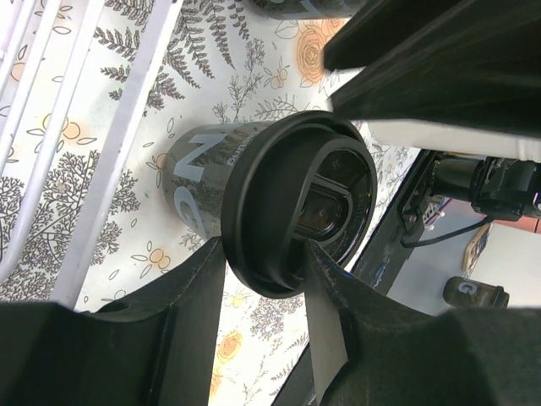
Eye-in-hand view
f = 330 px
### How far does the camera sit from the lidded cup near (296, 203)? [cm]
12.1 centimetres

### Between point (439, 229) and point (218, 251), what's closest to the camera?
Point (218, 251)

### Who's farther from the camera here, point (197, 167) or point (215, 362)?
Point (215, 362)

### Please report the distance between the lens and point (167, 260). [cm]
22.0 centimetres

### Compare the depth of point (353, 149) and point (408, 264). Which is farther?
Point (408, 264)

